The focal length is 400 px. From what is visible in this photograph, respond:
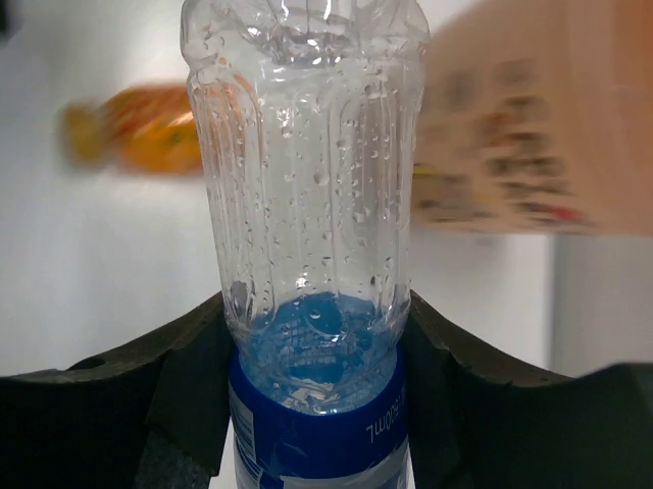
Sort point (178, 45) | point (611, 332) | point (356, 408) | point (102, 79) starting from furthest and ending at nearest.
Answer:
point (611, 332)
point (178, 45)
point (102, 79)
point (356, 408)

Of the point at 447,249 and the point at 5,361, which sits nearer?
the point at 5,361

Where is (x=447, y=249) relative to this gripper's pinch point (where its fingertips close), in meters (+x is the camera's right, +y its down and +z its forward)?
(0.141, -0.010, 0.336)

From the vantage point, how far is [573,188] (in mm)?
252

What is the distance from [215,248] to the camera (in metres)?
0.342

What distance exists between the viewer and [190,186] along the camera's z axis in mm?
333

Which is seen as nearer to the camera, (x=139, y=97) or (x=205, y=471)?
(x=205, y=471)

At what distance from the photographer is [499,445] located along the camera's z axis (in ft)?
0.188

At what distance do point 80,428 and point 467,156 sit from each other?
11.64 inches

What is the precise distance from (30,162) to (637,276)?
676 mm

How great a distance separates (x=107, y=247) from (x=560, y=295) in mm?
608

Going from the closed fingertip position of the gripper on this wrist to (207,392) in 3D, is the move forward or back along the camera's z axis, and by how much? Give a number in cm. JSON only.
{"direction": "back", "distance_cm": 4.7}

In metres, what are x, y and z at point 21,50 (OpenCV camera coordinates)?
(-0.219, -0.134, 0.277)

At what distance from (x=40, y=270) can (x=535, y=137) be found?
1.136 ft

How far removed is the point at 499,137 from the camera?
0.271m

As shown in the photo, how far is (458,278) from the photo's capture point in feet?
1.619

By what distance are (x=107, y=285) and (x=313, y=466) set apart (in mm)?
272

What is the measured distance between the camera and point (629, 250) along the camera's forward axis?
1.772 ft

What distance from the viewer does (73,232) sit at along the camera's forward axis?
0.290 m

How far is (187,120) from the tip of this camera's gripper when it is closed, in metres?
0.190

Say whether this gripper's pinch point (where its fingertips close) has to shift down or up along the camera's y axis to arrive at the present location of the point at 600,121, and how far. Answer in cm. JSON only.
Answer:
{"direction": "up", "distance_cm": 8.4}

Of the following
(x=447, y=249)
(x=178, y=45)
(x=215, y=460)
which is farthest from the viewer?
(x=447, y=249)

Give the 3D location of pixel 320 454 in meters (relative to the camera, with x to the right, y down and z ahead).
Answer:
(-0.003, 0.047, 0.088)

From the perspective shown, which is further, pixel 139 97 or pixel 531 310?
pixel 531 310

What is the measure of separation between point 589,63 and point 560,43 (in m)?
0.021

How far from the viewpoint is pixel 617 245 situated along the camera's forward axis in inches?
21.79

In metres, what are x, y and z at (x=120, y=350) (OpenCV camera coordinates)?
(-0.046, 0.023, 0.085)
